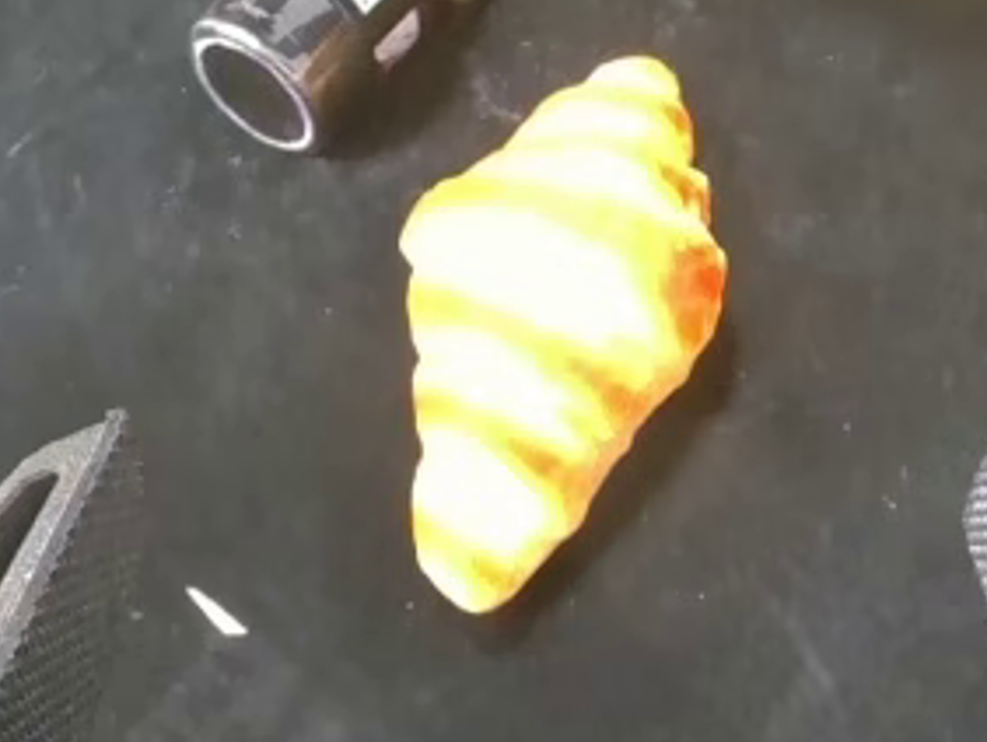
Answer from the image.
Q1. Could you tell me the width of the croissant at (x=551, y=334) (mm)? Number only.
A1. 77

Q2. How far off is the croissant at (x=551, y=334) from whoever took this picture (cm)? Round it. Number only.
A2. 27

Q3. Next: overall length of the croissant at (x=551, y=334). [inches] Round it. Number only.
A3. 5

